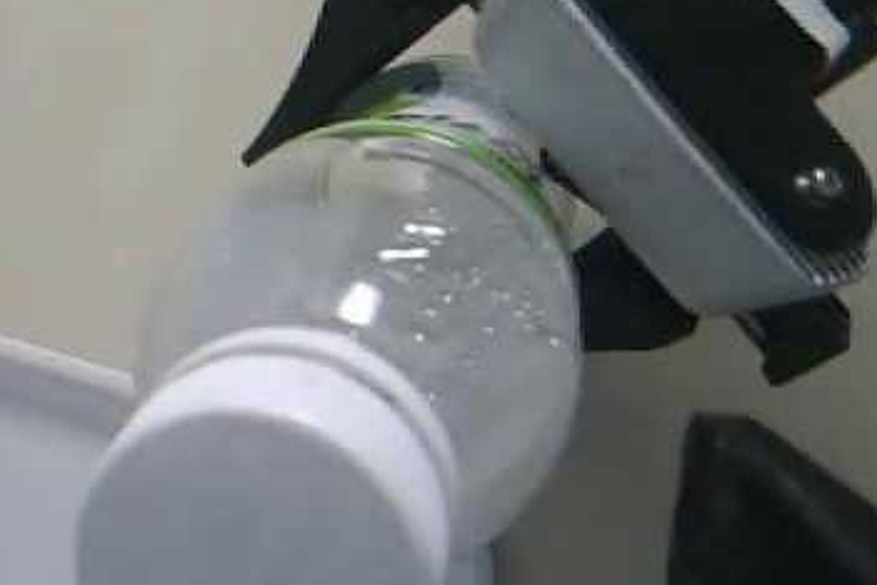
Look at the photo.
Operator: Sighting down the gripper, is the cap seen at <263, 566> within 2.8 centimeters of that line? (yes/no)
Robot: yes
